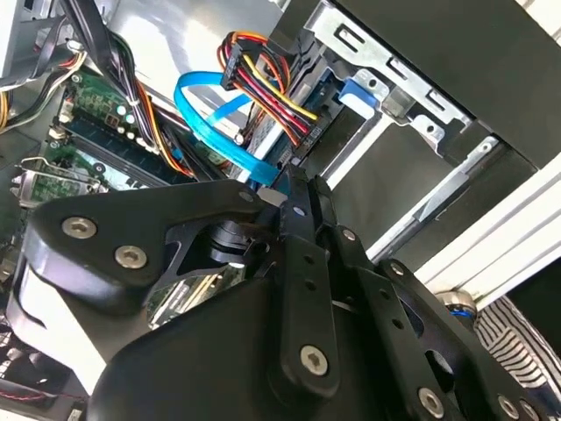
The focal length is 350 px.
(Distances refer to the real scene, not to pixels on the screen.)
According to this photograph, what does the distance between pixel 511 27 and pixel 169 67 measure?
10.19 inches

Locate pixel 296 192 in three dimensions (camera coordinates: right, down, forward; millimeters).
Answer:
(7, -6, 138)

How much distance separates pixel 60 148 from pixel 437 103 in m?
0.33

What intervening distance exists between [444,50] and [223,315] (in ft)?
0.40

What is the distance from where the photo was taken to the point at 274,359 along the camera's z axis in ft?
0.21

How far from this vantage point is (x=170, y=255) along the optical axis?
0.312 feet

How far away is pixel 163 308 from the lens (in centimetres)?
34.0

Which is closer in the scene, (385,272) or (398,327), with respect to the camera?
(398,327)

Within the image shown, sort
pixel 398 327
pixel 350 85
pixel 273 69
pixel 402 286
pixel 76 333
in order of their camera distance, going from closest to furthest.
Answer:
pixel 76 333 → pixel 398 327 → pixel 402 286 → pixel 350 85 → pixel 273 69

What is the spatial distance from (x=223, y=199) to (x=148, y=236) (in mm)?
32

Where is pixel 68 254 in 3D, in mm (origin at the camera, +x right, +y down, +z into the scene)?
(-40, 9, 66)

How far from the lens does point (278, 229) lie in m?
0.11

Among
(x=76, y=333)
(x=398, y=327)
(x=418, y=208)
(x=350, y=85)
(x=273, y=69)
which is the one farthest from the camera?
(x=273, y=69)

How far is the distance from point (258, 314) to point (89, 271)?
0.04m

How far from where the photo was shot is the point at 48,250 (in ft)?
0.21

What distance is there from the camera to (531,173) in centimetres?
15.4

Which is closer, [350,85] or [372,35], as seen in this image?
[372,35]

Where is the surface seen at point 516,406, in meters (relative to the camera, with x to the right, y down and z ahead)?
(0.057, 0.048, 0.083)

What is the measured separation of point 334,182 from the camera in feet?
0.60

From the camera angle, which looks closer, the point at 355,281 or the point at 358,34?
the point at 355,281

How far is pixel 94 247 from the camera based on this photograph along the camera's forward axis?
7.0cm

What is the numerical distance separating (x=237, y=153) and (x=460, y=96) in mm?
97

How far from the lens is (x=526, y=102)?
138mm
